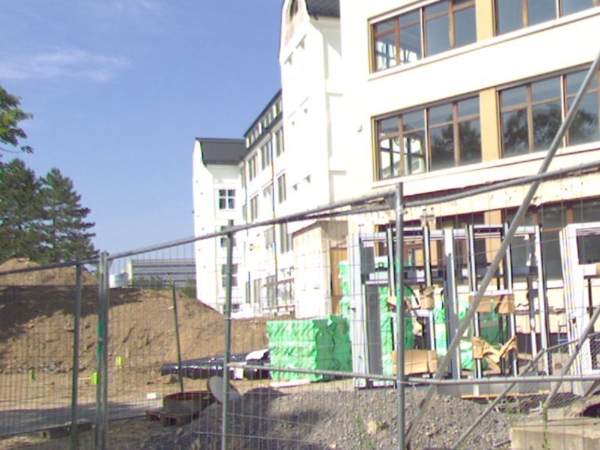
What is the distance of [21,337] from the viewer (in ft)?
79.7

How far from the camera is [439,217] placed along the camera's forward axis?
29181 millimetres

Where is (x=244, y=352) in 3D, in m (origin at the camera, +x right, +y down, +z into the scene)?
(-1.31, 3.09, 20.19)

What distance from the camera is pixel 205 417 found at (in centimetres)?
1020

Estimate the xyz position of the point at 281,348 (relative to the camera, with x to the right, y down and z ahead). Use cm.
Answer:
(-34, 262, 1773)

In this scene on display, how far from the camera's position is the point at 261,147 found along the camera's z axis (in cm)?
7692

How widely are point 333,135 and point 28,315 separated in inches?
912

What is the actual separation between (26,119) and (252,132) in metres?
54.7

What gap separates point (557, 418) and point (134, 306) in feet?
59.6

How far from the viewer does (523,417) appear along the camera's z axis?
33.3ft

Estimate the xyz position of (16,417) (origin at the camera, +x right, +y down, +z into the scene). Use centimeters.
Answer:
(-488, 331, 1486)

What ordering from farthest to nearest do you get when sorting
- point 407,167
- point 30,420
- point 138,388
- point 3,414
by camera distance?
point 407,167, point 138,388, point 3,414, point 30,420

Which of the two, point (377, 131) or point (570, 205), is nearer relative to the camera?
point (570, 205)

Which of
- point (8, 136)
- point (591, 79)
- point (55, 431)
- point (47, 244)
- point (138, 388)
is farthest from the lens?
point (47, 244)

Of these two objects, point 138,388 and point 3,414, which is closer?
point 3,414

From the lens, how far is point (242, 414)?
9.64m

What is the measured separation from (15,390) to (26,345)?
4719mm

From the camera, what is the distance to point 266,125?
74693 millimetres

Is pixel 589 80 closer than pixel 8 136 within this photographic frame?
Yes

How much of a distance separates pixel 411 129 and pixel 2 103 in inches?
580

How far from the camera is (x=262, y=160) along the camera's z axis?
7818 centimetres

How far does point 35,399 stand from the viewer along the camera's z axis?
1682 centimetres

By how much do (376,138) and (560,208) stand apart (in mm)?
8846
